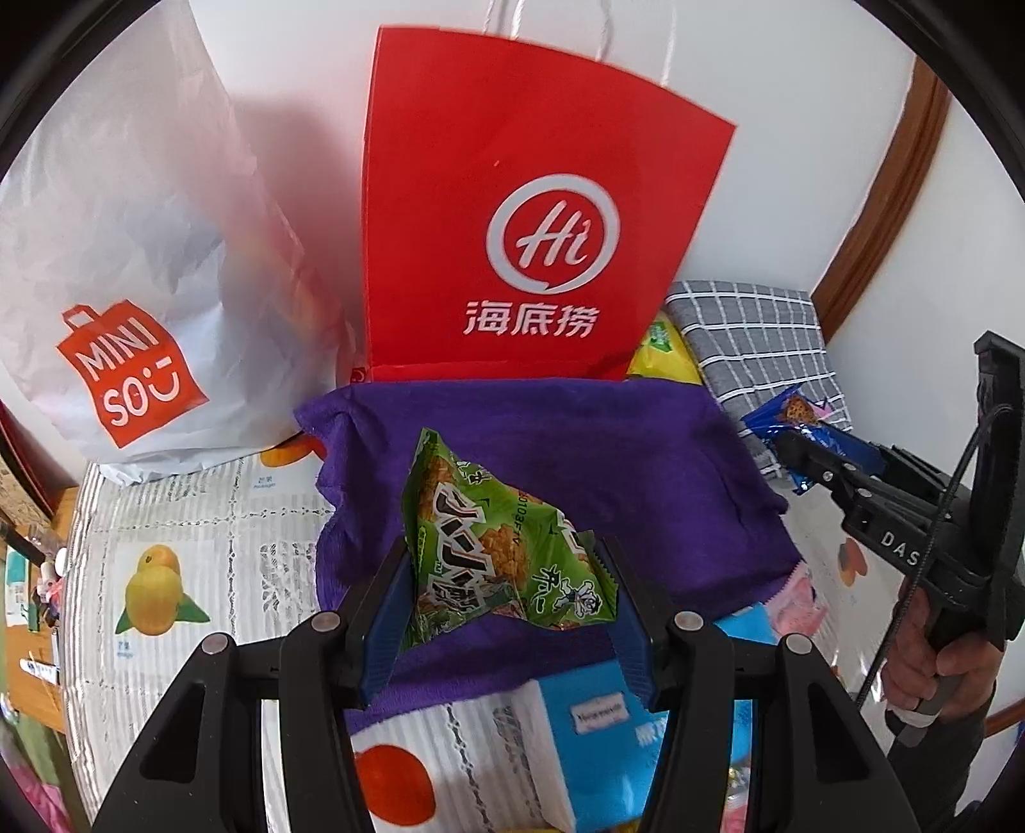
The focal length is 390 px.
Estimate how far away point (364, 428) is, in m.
0.260
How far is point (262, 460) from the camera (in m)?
0.253
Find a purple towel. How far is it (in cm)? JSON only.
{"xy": [642, 461], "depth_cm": 31.9}
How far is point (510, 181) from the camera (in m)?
0.178
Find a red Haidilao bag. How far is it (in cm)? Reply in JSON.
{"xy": [539, 186], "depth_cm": 18.4}
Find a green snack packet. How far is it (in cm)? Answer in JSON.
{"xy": [485, 544], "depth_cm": 9.6}
